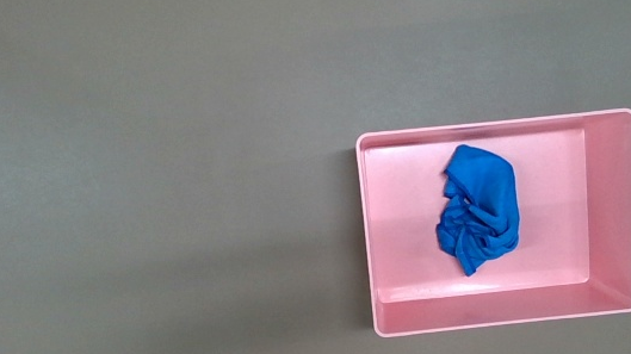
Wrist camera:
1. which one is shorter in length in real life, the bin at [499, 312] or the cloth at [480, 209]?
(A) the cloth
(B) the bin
A
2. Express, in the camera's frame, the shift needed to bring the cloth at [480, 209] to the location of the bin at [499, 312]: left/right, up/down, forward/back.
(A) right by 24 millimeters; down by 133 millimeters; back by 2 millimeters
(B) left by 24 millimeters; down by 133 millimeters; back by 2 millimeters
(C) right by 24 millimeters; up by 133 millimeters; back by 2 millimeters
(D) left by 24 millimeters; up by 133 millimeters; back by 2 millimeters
A
